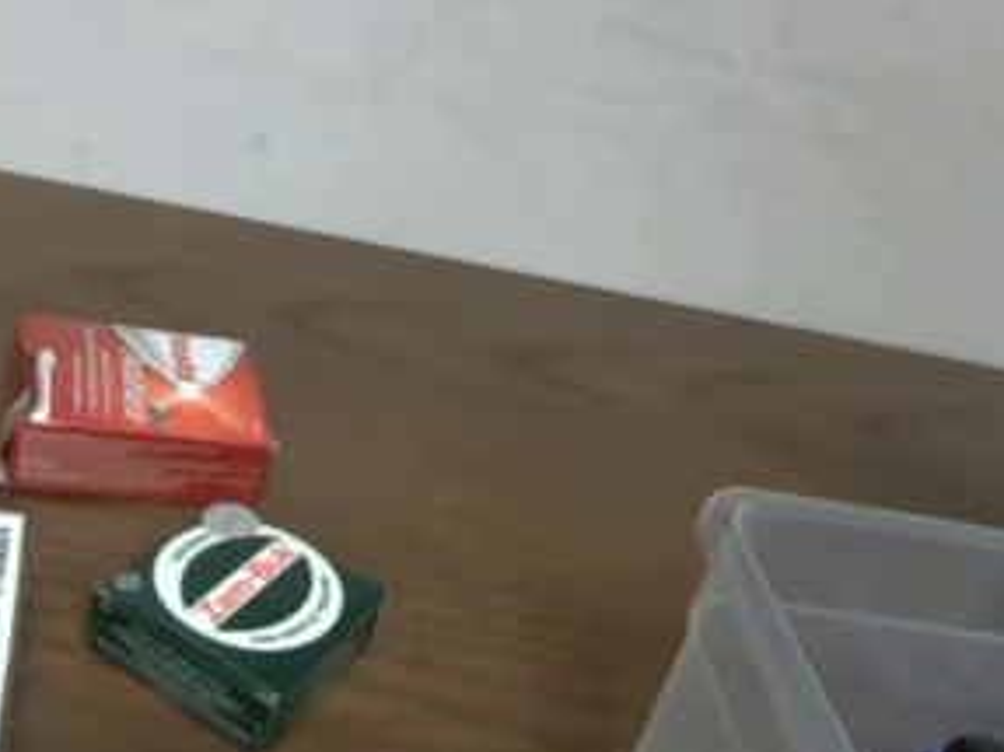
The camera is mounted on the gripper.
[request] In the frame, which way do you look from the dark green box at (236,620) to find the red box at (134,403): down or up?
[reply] up
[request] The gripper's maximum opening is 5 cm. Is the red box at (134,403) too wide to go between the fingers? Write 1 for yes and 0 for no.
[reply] 1
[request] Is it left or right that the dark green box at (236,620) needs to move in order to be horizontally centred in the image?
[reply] right
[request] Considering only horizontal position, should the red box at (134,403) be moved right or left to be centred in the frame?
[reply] right
